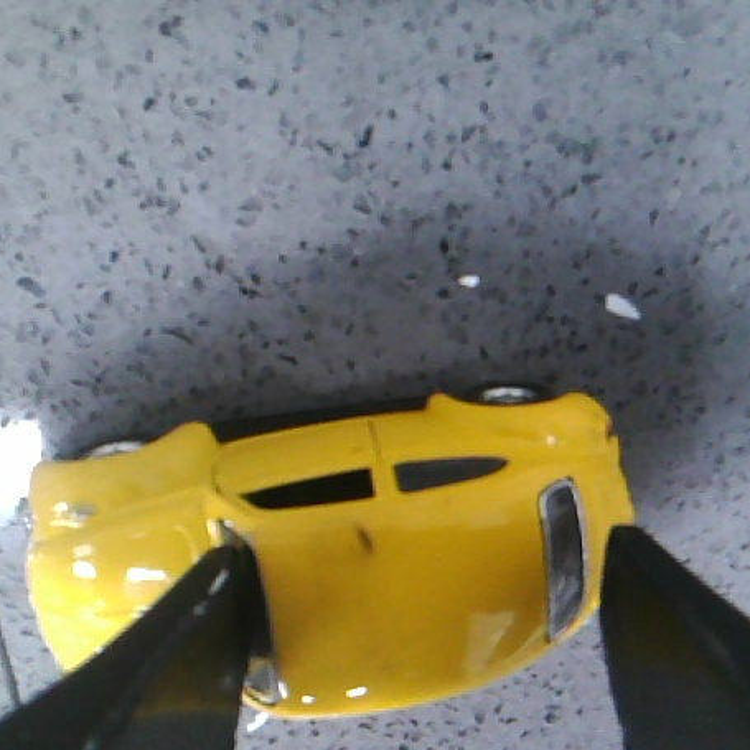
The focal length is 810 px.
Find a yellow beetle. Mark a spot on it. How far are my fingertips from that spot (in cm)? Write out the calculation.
Where the fingertips would meet: pixel (437, 599), depth ≈ 11.7 cm
Yellow beetle: pixel (427, 543), depth ≈ 11.1 cm
Forward = object depth − fingertip depth = 11.1 − 11.7 = -0.6 cm
Right of the fingertips ≈ -0.1 cm
Down from the fingertips ≈ -0.9 cm
Total distance = √(forward² + right² + down²) = √((-0.6)² + (-0.1)² + (-0.9)²) = 1.1 cm
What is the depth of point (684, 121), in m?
0.15
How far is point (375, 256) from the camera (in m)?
0.15
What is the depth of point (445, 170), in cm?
14.5
